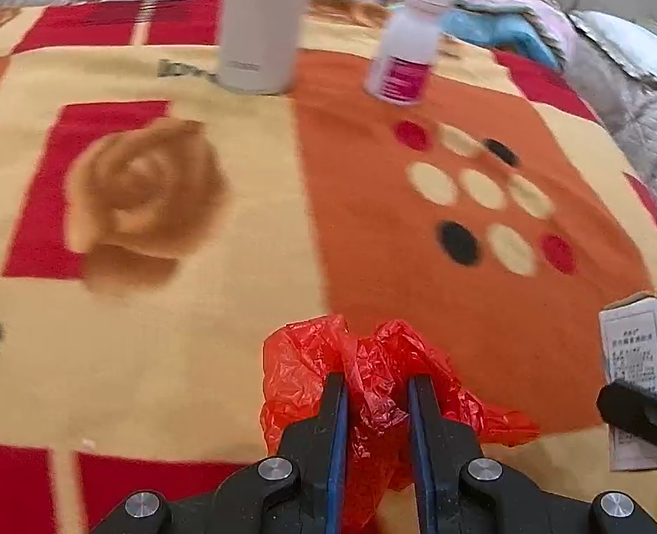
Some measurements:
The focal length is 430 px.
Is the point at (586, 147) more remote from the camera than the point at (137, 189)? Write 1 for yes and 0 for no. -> 1
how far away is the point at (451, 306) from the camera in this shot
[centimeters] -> 22.8
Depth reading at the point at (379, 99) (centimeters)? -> 33.9
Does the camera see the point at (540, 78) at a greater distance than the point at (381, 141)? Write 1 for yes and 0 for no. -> 1
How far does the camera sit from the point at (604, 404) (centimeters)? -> 14.4
